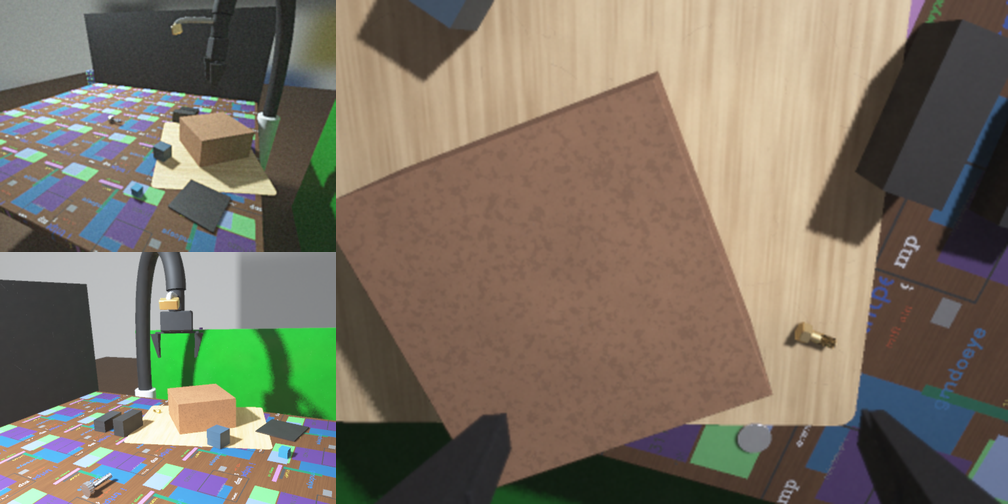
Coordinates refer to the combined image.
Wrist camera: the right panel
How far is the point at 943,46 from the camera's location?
290 mm

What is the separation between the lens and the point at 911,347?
1.319ft

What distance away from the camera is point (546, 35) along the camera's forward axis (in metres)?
0.33

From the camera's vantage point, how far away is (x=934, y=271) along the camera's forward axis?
0.38 m

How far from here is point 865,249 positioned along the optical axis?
37.5 cm

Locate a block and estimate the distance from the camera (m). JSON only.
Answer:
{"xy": [937, 109], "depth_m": 0.295}

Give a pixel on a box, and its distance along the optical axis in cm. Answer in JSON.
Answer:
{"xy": [559, 280], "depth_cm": 28.3}

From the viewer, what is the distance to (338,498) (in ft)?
2.42

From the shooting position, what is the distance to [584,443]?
1.036 ft

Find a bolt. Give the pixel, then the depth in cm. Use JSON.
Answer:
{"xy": [813, 335], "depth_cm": 38.7}

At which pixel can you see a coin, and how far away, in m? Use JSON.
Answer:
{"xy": [755, 437], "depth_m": 0.424}
